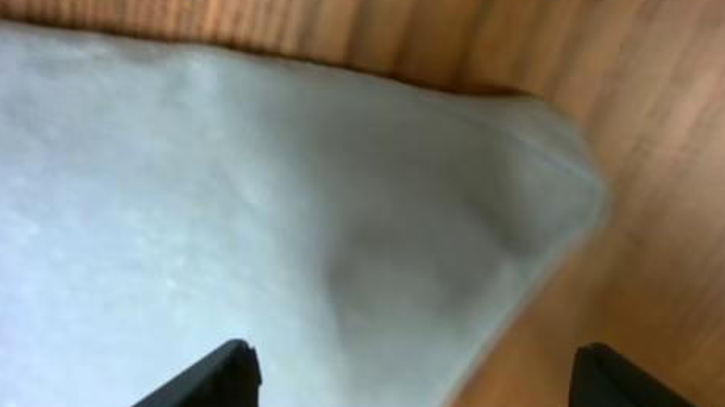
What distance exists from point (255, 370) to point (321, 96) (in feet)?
0.186

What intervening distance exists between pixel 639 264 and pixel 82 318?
0.489ft

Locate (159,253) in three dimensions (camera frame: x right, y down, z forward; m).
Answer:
(-0.052, 0.013, 0.137)

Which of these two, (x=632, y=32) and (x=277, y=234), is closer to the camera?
(x=632, y=32)

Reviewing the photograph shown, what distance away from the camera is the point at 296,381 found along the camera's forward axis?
15.0cm

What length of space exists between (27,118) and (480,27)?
0.348 ft

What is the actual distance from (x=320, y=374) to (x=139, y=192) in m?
0.068

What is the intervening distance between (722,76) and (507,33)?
44 millimetres

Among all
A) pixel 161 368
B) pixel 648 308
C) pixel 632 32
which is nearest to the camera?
pixel 632 32

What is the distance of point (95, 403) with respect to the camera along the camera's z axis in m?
0.168

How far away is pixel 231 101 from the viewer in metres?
0.115

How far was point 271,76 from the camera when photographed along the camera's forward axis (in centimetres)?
11.1

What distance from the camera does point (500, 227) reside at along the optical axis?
0.383 ft

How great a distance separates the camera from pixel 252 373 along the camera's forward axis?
0.324 feet

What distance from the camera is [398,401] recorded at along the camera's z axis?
0.481ft

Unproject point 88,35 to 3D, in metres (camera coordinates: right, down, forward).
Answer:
(-0.058, -0.036, 0.114)

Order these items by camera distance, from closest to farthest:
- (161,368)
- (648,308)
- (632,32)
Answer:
(632,32) < (648,308) < (161,368)

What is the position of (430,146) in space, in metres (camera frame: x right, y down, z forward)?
(0.015, -0.012, 0.111)

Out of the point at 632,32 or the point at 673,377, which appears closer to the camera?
the point at 632,32

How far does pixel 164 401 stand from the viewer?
72mm

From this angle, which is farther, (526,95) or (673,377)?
(673,377)

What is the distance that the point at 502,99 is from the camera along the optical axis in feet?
0.340

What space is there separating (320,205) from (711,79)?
0.288 feet
